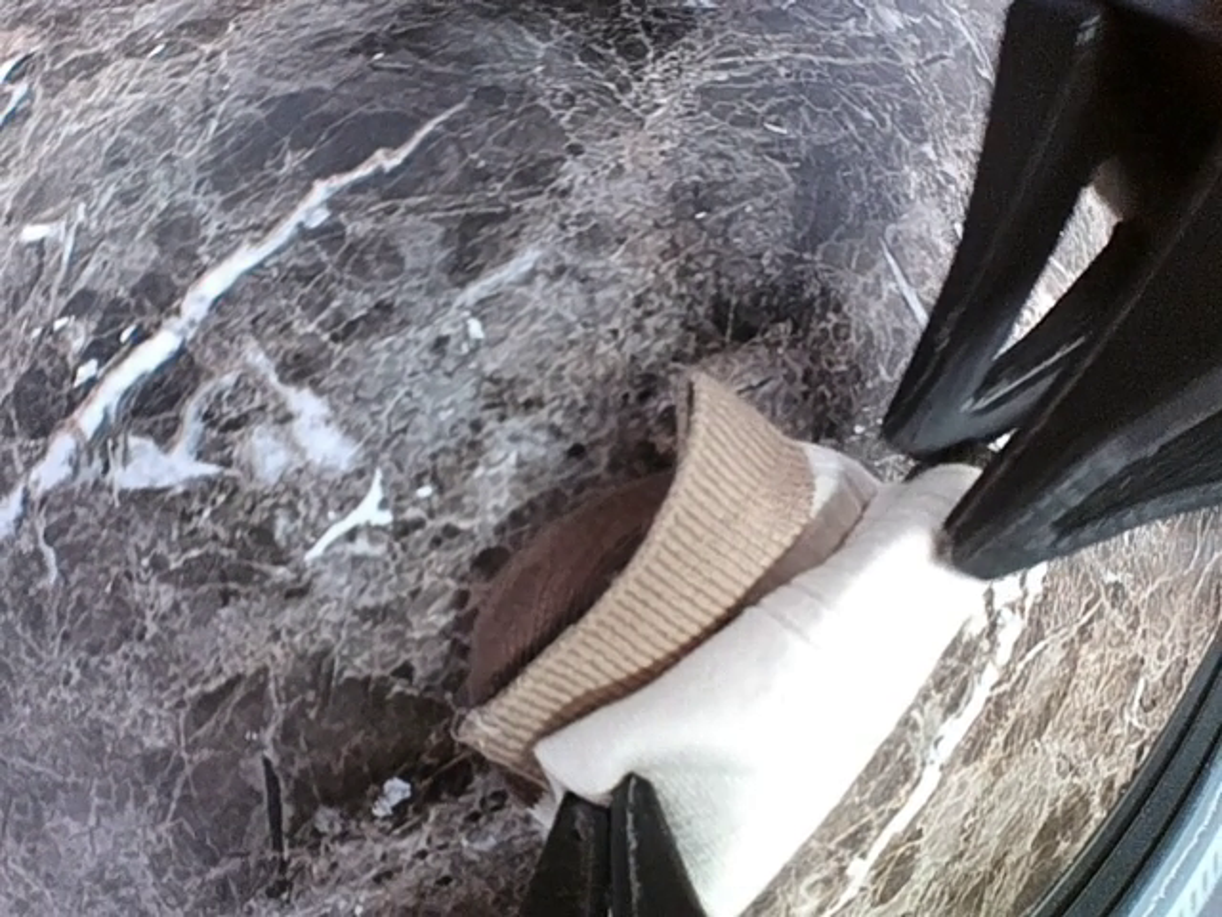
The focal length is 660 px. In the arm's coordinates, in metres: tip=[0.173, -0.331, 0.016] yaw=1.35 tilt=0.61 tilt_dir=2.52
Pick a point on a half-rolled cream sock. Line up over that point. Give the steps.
Half-rolled cream sock: at (753, 736)
Where the gripper would land: (588, 777)
Error right in the picture ≈ 0.017 m
Error up in the picture ≈ 0.013 m
Picture right, in the arm's axes = (cos(yaw), sin(yaw)) = (cos(1.35), sin(1.35)) = (0.219, 0.976)
Picture up, in the arm's axes = (-sin(yaw), cos(yaw)) = (-0.976, 0.219)
Move = error right · picture right + error up · picture up = 0.017 · (0.219, 0.976) + 0.013 · (-0.976, 0.219) = (-0.009, 0.019) m
Goal = tip + move = (0.173, -0.331) + (-0.009, 0.019) = (0.164, -0.312) m
Distance to move = √((-0.009)² + 0.019²) = 0.021 m
Lined up before moving (within 0.02 m)? 0.021 ≥ 0.02, so no
